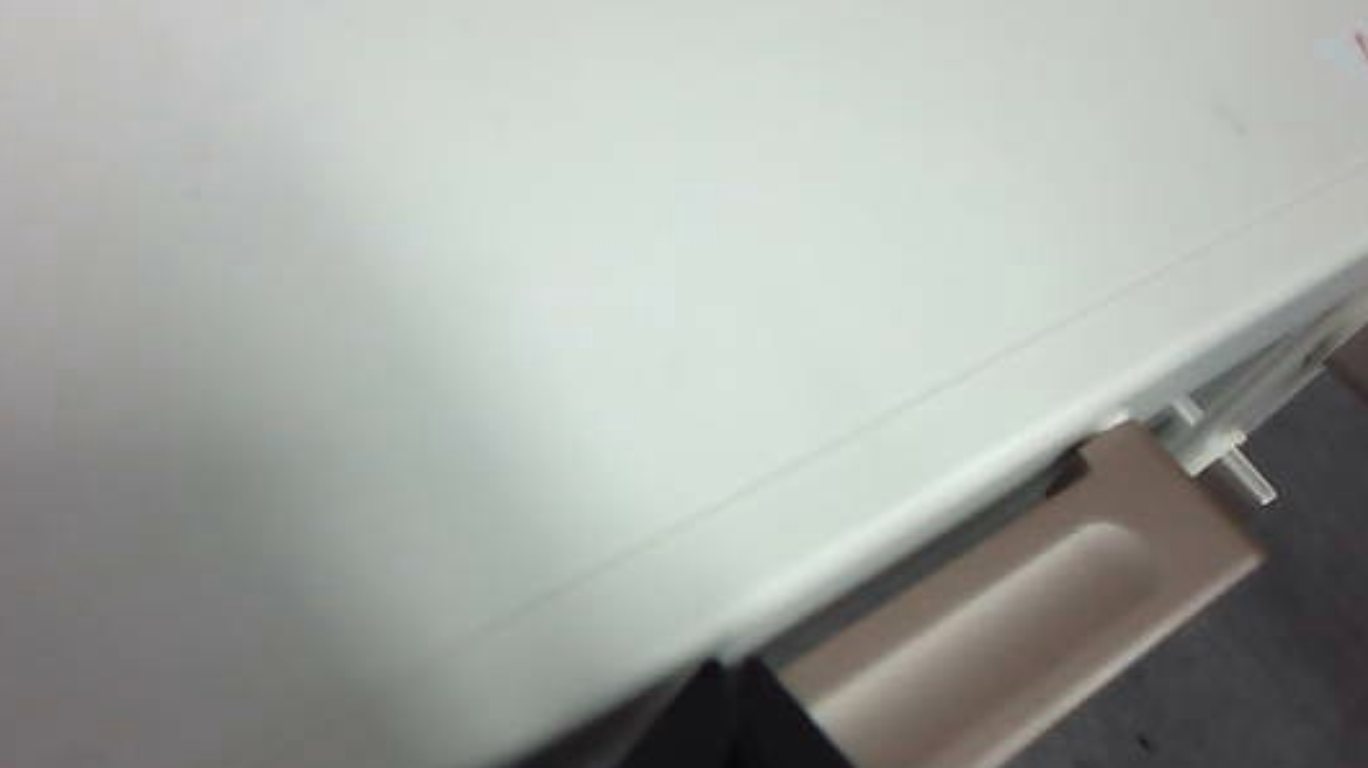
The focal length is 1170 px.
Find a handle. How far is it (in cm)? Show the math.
Location: (931, 691)
Edges: (972, 550), (1086, 697)
Apparent span = √((1086 − 972)² + (697 − 550)²) = 186 px
True span ≈ 2.1 cm
Distance from the camera = focal length × true span / apparent span = 1170 × 2.1 / 186 = 13.2 cm
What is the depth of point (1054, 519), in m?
0.151
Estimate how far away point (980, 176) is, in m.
0.164
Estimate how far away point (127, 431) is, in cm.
11.8
